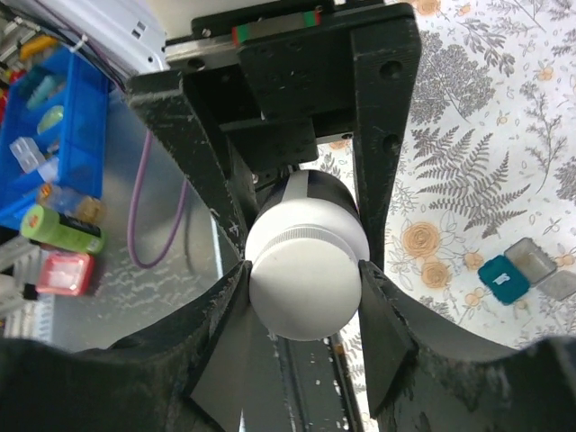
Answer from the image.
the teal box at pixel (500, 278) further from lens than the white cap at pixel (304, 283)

yes

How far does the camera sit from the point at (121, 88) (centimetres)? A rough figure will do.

78

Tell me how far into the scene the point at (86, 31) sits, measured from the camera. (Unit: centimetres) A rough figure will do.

40

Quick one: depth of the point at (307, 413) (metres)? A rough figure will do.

0.40

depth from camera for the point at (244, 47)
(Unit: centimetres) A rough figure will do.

13

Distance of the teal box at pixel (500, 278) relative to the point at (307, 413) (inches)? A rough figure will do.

9

